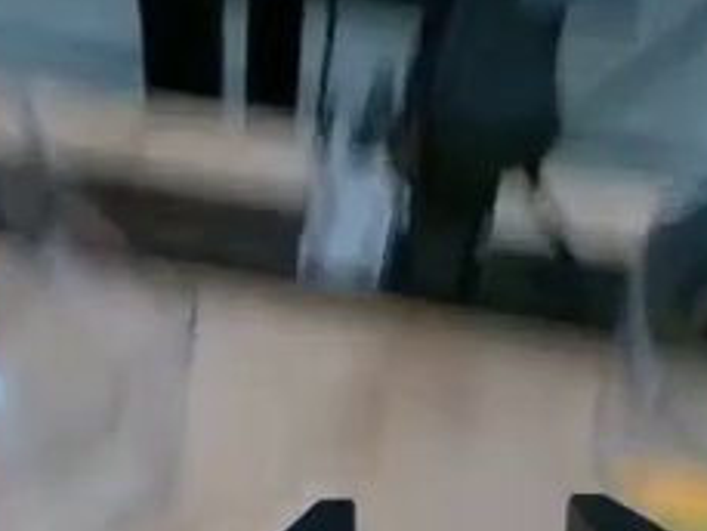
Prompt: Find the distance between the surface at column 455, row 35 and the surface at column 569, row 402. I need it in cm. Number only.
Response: 22.1

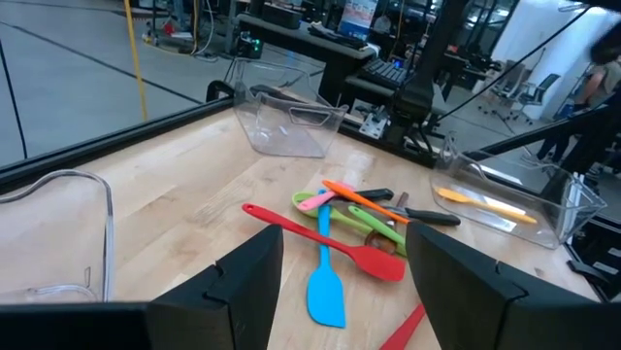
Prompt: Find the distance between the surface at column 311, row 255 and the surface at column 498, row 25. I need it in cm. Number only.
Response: 442.8

